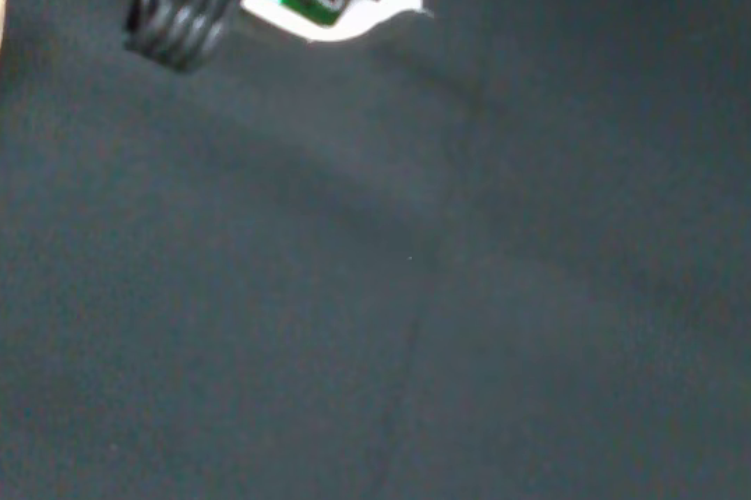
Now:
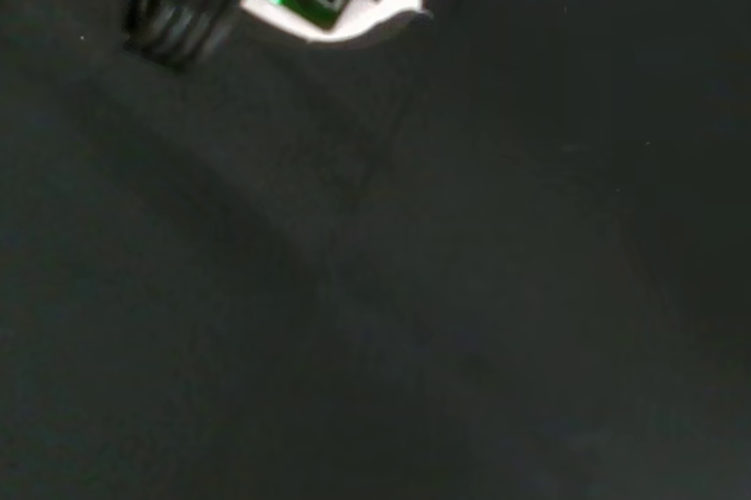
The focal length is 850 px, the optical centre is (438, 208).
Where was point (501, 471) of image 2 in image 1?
[711, 393]
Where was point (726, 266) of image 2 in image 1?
out of view
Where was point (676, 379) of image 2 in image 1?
out of view
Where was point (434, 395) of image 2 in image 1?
[608, 327]
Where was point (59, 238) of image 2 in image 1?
[169, 245]
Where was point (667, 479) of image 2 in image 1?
out of view
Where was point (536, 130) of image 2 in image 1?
[651, 26]
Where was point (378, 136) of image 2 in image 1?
[472, 74]
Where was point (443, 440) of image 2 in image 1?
[632, 372]
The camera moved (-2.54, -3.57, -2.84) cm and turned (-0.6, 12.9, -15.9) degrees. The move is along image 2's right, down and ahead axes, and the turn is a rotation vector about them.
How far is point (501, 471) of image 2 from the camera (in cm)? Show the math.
Match in image 1: (711, 393)
Lens distortion: small
Corrected for the turn = (711, 393) rotated by (0.6, -12.9, 15.9) degrees = (456, 416)
Disparity in y = 416 − 471 = -55 px
Pixels from centre = 416 − 208 = 208 px
Depth = (focal length × move down − pixels from centre × move ahead) / disparity = (850 × (-3.57) − 208 × (-2.84)) / (-55) = (-3034.5 − (-590.72)) / (-55) = -2443.78 / (-55) = 44.4 cm
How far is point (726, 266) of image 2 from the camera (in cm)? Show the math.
Match in image 1: out of view, so can't triangulate
Estimated depth ≈ 65.8 cm
